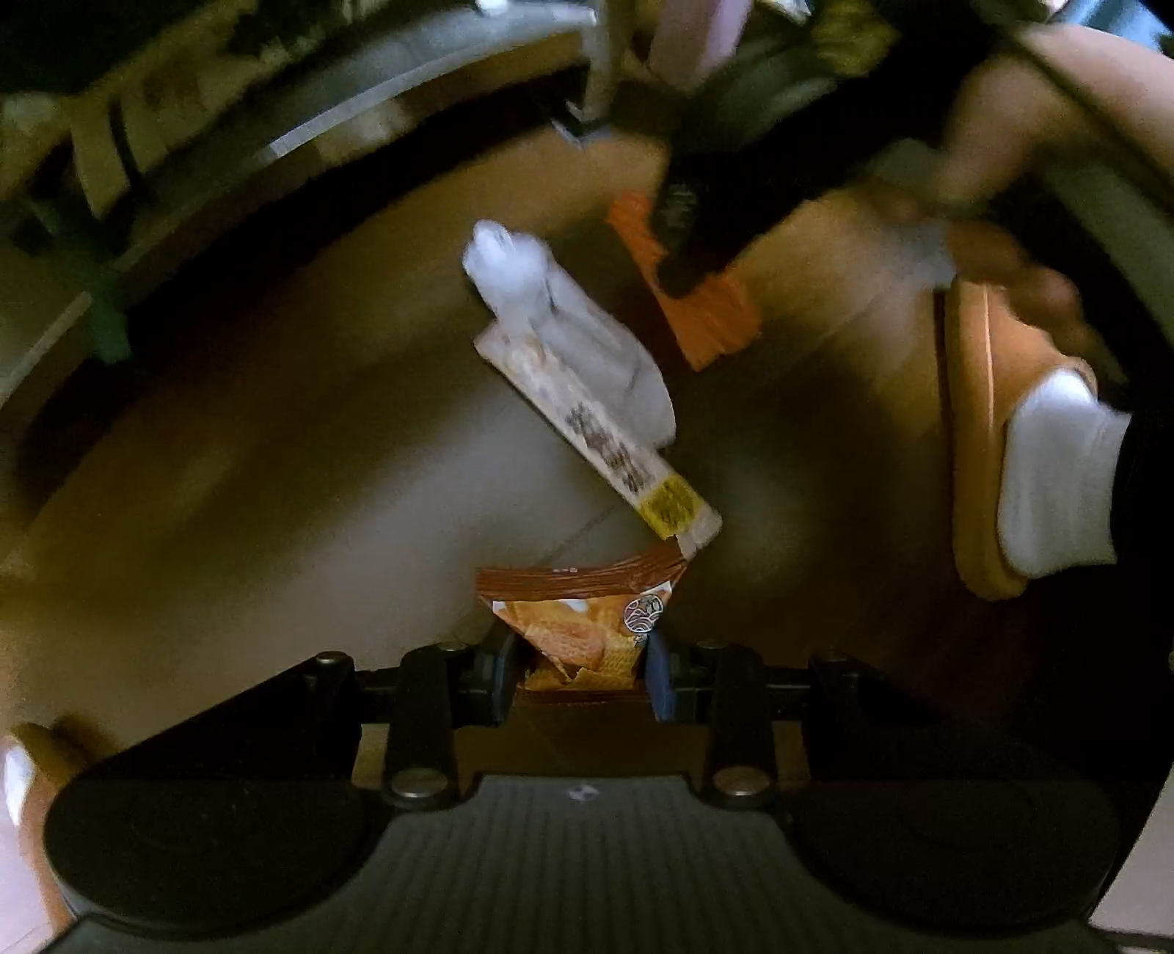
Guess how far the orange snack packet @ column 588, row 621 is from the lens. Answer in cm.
12.1cm
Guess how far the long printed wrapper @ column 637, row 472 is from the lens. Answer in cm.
25.6cm
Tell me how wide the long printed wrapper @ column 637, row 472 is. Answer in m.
0.022m
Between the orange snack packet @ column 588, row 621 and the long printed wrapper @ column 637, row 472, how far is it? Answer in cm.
14.2cm
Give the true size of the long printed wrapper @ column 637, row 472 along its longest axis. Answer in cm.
15.0cm
